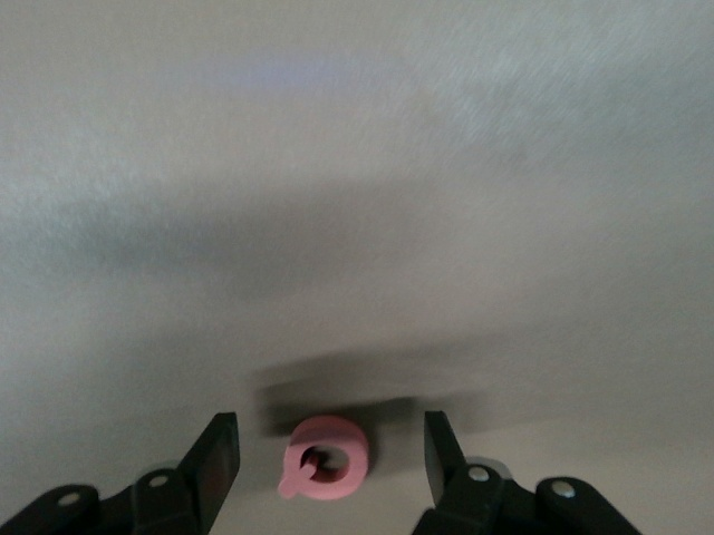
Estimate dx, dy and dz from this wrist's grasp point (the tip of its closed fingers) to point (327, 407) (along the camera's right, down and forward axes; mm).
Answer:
(-2, -7, 0)

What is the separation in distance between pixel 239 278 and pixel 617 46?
0.472 ft

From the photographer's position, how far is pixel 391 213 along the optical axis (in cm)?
14.6

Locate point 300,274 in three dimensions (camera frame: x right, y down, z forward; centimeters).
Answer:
(-2.1, 0.2, 15.2)

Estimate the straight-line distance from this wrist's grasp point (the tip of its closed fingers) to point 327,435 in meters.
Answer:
0.006

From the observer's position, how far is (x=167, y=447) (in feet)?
0.555

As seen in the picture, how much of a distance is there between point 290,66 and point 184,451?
148mm

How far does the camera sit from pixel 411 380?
0.529 ft

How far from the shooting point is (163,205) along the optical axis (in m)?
0.146

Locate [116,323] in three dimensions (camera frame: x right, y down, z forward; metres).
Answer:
(-0.089, 0.020, 0.157)

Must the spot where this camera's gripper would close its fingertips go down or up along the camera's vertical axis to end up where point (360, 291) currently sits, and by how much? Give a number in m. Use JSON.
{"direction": "up", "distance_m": 0.052}

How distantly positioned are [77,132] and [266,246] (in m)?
0.072

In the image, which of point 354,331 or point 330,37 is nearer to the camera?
point 330,37

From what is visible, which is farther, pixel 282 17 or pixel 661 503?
pixel 661 503

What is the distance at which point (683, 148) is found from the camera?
14.0 cm

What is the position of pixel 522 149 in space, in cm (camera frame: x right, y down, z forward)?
(5.3, -3.9, 14.1)

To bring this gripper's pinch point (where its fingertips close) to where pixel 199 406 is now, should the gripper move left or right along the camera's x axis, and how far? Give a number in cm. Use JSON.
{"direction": "left", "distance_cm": 5.1}

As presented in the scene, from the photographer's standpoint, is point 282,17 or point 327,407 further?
point 327,407

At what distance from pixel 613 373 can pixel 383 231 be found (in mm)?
102

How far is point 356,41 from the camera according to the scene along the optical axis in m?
0.133

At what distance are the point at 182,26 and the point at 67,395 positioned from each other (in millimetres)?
140

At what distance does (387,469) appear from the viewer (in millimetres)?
171

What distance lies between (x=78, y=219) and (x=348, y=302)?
0.320 feet

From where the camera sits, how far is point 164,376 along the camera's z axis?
16.2 centimetres

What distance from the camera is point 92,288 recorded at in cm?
15.4
